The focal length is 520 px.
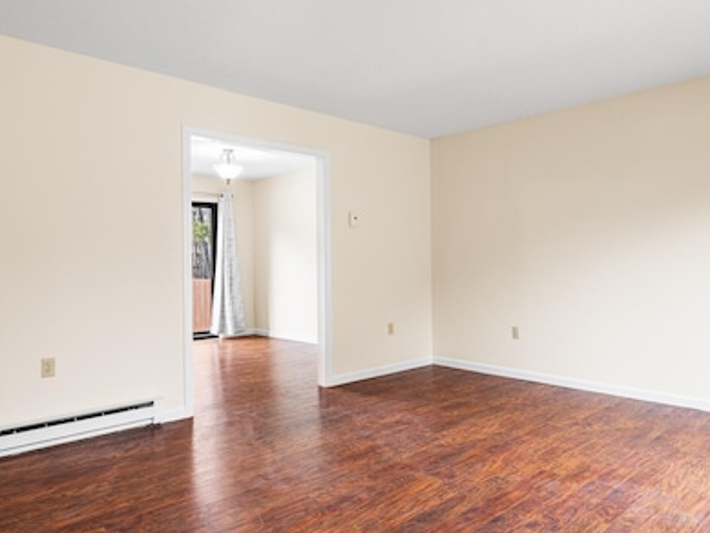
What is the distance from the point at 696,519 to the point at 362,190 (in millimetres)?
3580

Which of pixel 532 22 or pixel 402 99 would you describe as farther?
pixel 402 99

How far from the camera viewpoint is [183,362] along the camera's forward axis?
148 inches

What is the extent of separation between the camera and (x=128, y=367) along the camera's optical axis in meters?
3.53

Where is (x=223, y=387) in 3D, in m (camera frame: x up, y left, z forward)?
(-1.08, 1.15, 4.69)

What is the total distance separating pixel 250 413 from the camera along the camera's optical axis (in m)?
3.86

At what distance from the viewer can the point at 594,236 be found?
4195 millimetres

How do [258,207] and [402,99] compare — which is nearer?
[402,99]

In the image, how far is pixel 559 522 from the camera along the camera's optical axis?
84.5 inches

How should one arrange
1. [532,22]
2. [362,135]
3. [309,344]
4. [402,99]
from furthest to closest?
[309,344] → [362,135] → [402,99] → [532,22]

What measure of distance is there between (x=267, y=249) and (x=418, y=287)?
3307 millimetres

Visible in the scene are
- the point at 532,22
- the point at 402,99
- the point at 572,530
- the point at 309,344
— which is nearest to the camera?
the point at 572,530

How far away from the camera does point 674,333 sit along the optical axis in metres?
3.75

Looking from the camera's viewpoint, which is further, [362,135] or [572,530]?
[362,135]

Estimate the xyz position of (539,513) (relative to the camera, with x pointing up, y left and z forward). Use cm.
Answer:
(-108, -81, 223)

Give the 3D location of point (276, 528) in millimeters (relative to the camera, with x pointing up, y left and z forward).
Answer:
(-1082, 318, 2174)

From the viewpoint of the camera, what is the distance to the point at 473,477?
2620 mm

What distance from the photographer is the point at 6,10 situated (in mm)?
2720

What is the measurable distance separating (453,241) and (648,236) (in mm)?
1894

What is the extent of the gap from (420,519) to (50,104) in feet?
10.2

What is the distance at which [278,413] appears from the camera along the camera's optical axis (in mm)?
3845

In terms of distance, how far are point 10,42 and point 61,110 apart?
0.42 meters

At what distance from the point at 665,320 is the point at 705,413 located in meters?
0.69
